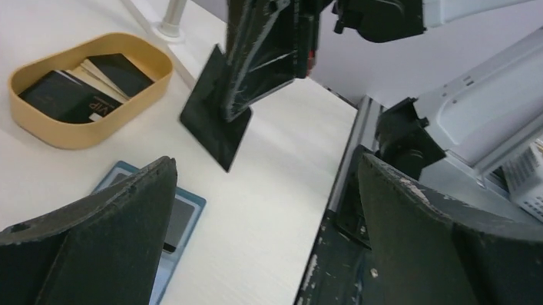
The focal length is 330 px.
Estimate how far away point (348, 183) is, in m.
0.485
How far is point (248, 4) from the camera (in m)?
0.229
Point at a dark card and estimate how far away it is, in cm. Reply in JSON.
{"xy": [113, 64], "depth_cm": 42.6}
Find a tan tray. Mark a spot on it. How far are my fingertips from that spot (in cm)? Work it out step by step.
Where the fingertips would meet: pixel (266, 163), depth ≈ 14.9 cm
Tan tray: pixel (63, 135), depth ≈ 31.7 cm
Forward = object depth - fingertip depth = 31.7 - 14.9 = 16.8 cm
Right of the fingertips ≈ -19.8 cm
Down from the fingertips ≈ -0.5 cm
Total distance = √(forward² + right² + down²) = √(16.8² + (-19.8)² + (-0.5)²) = 26.0 cm
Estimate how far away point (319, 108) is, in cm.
61.9
